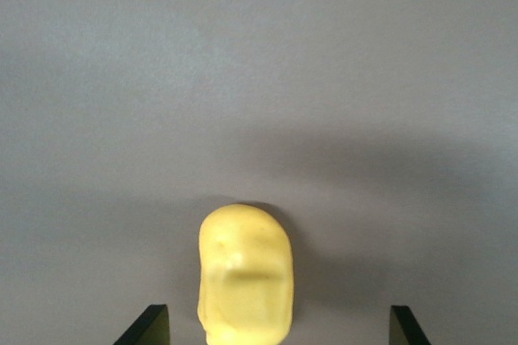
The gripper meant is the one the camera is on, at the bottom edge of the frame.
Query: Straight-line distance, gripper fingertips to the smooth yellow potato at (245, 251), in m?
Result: My estimate: 0.049 metres.
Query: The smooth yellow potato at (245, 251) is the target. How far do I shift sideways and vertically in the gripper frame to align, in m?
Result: Shift 0.020 metres to the left and 0.026 metres up.
